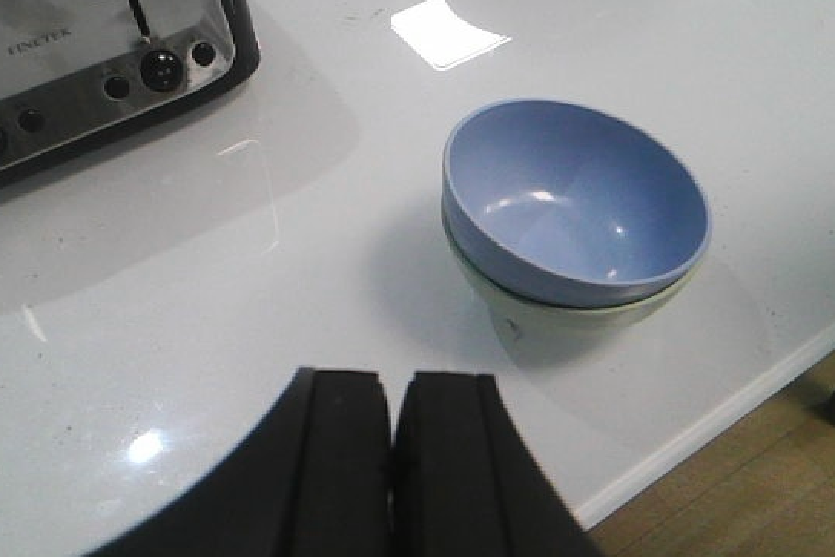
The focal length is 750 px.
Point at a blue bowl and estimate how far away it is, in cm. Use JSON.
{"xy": [574, 212], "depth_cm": 42.9}
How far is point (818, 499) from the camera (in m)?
1.091
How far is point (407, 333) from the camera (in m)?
0.410
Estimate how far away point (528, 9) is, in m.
0.590
